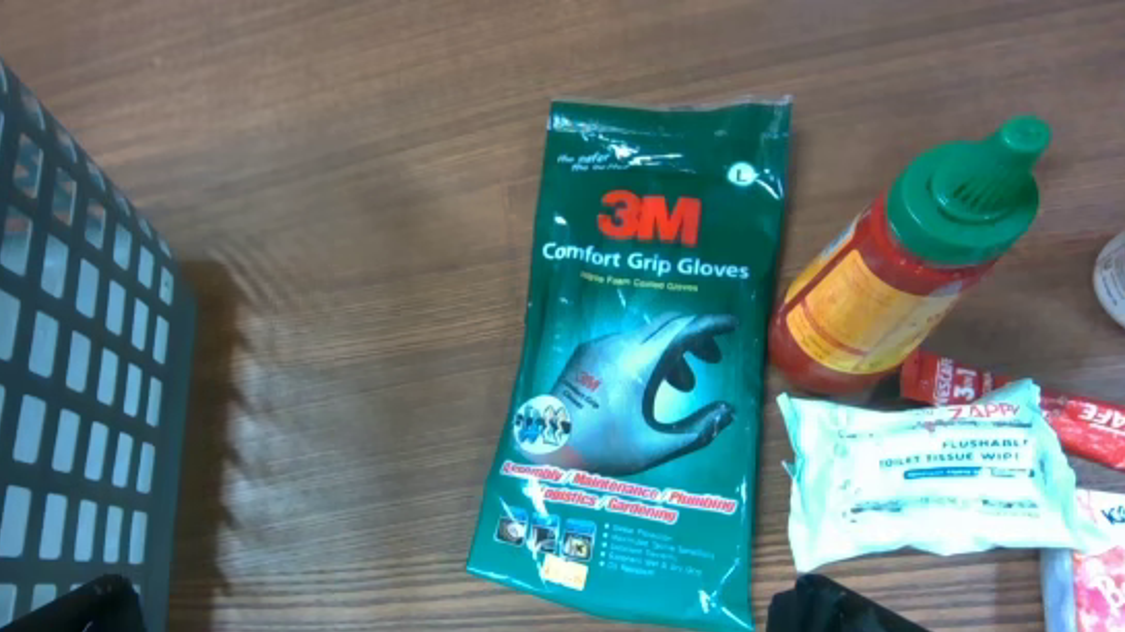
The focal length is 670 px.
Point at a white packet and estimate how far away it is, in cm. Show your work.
Location: (946, 482)
Opposite edges: (940, 408), (949, 554)
Size in the image = √((949 - 940)² + (554 - 408)²) = 146 px
True size ≈ 6.6 cm
Distance from the camera = focal length · true size / size in the image = 670 · 6.6 / 146 = 30.3 cm
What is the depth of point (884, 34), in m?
0.408
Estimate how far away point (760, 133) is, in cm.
37.9
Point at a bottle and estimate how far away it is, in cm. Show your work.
Location: (872, 296)
Opposite edges: (872, 206), (959, 294)
Size in the image = √((959 - 872)² + (294 - 206)²) = 124 px
True size ≈ 4.4 cm
Distance from the camera = focal length · true size / size in the image = 670 · 4.4 / 124 = 23.8 cm
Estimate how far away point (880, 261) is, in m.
0.242
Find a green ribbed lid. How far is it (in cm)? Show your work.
Location: (965, 197)
Opposite edges: (956, 141), (999, 256)
Size in the image = √((999 - 956)² + (256 - 141)²) = 123 px
True size ≈ 4.0 cm
Distance from the camera = focal length · true size / size in the image = 670 · 4.0 / 123 = 21.8 cm
